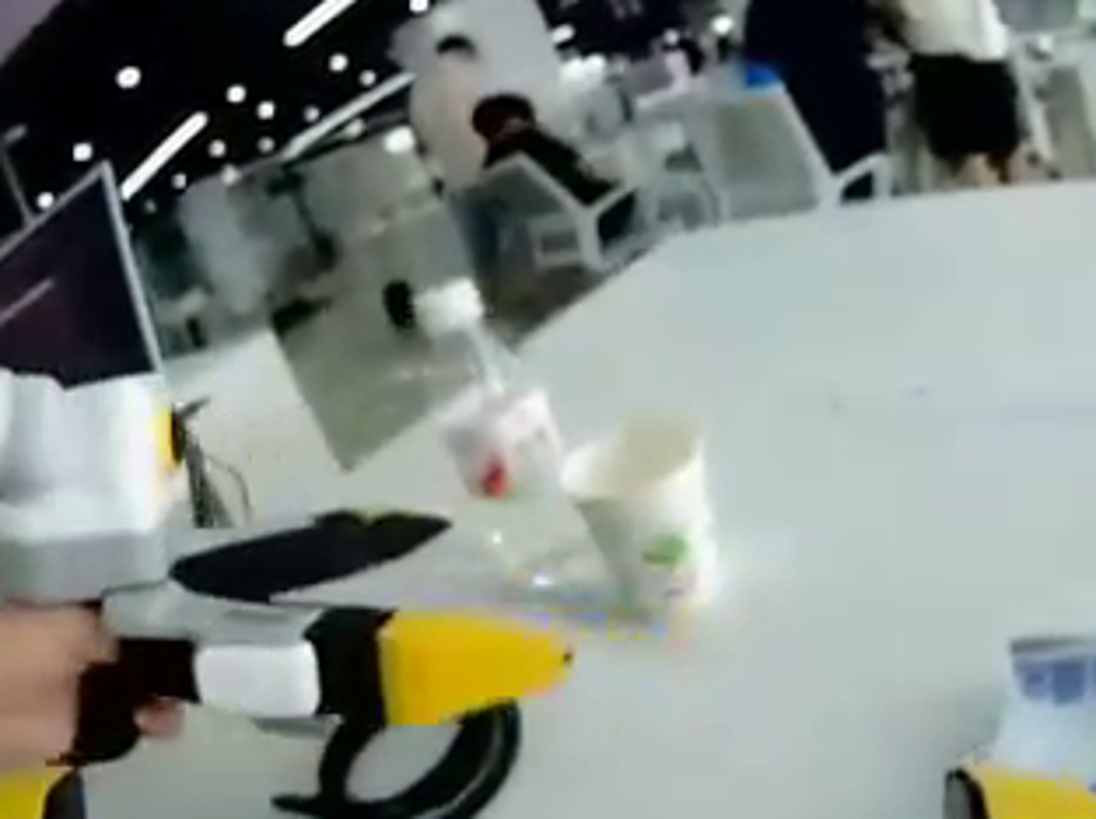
Q: 3.4 cm: is the paper cup at 660,526 wider than that? Return a boolean.
A: true
Q: What's the camera's distance to the paper cup at 660,526? In centimeters, please. Just the number.
A: 32.7
Q: Tell me how long the paper cup at 660,526 is, end to end. In centimeters, please. Just the number.
A: 9.4
